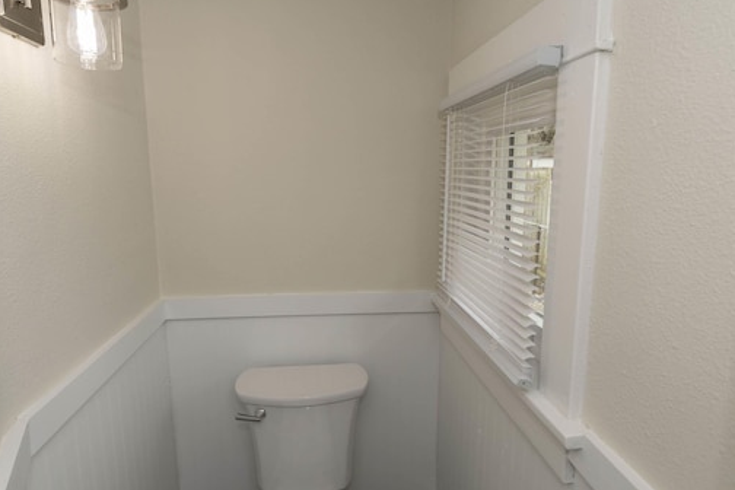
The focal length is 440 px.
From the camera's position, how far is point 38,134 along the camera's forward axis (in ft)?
2.85

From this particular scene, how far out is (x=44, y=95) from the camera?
89 cm

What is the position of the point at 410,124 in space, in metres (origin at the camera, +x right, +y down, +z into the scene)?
(0.15, -0.43, 1.59)

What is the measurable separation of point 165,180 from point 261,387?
808 millimetres

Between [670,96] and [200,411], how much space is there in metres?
1.73

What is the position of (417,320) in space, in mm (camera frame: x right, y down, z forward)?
(192, 293, 1722)

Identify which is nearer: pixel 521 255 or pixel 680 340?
pixel 680 340

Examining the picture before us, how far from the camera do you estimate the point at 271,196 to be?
1.57 meters

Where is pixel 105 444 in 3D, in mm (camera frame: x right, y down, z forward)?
(-706, 535, 1145)

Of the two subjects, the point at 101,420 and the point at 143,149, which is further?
the point at 143,149

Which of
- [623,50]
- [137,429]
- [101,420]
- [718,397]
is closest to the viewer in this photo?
[718,397]

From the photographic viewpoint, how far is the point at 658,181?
65cm

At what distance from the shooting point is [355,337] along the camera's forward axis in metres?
1.71

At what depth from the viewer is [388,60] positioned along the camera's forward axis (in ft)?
5.07

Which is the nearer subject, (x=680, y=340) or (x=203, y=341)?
(x=680, y=340)

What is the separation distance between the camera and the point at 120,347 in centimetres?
121

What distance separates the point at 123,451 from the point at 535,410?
3.75 feet

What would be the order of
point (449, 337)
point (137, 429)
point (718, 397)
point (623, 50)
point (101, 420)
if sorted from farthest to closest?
point (449, 337) → point (137, 429) → point (101, 420) → point (623, 50) → point (718, 397)

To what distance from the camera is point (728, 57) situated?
546mm

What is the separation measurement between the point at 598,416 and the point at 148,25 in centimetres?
168

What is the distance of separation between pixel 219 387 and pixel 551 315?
1290 millimetres

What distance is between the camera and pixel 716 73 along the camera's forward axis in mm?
560

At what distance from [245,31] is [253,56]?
84 mm
